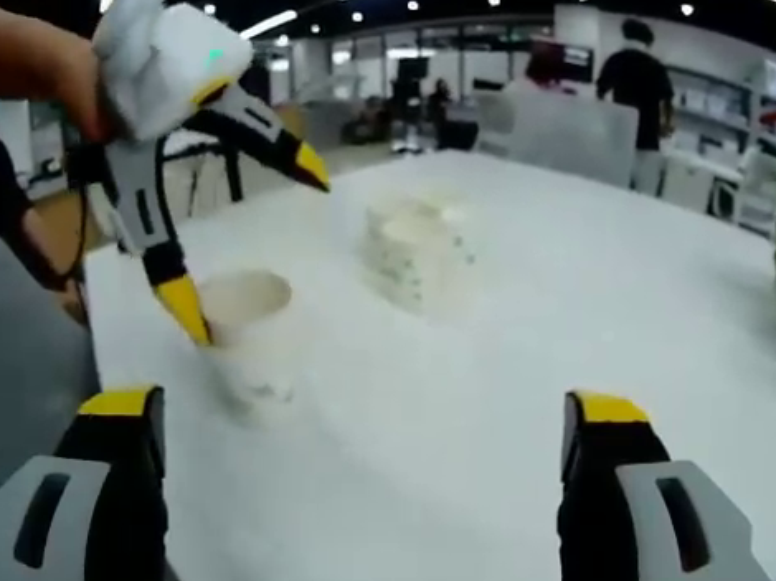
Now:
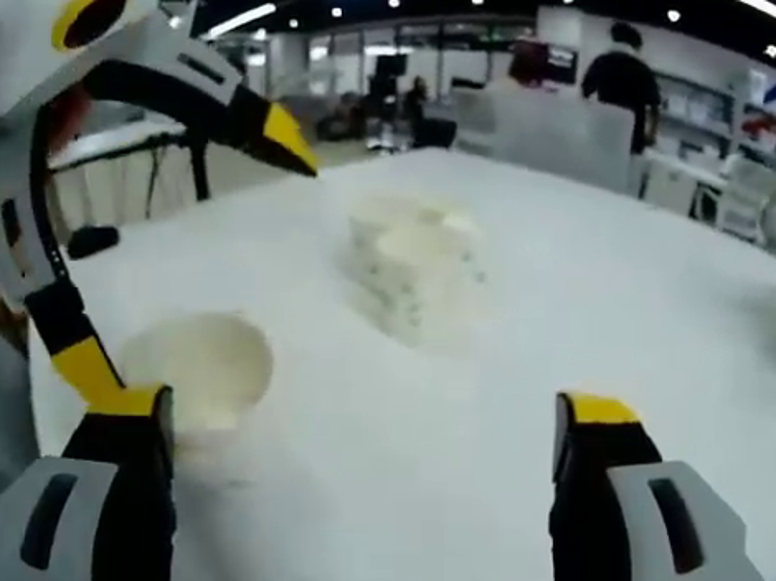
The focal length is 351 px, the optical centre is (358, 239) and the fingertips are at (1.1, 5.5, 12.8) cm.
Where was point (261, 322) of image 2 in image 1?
[292, 298]
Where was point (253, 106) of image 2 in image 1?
[290, 143]
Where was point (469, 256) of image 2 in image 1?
[479, 250]
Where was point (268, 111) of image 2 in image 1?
[300, 146]
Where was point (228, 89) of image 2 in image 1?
[274, 132]
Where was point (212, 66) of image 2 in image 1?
[264, 115]
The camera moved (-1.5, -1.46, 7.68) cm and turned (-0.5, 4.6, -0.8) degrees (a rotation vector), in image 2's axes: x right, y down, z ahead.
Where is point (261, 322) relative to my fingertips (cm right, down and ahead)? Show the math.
Match in image 1: (292, 298)
Lens distortion: too large to triangulate
Depth by eye: about 31.8 cm
Right of the camera: about -9.2 cm
Down from the camera: about 8.0 cm
Offset = (right, down, depth) - fingertips = (-9.2, 8.0, 31.8) - (1.1, 5.5, 12.8) = (-10.3, 2.5, 19.0) cm
Would the fingertips close on that exact spot? no
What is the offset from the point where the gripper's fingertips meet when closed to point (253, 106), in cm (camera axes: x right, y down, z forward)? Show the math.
Match in image 1: (290, 143)
Lens distortion: too large to triangulate
Depth by eye: about 15.9 cm
Right of the camera: about -5.2 cm
Down from the camera: about -6.6 cm
Offset = (right, down, depth) - fingertips = (-5.2, -6.6, 15.9) - (1.1, 5.5, 12.8) = (-6.3, -12.1, 3.1) cm
Would the fingertips close on that exact spot? no
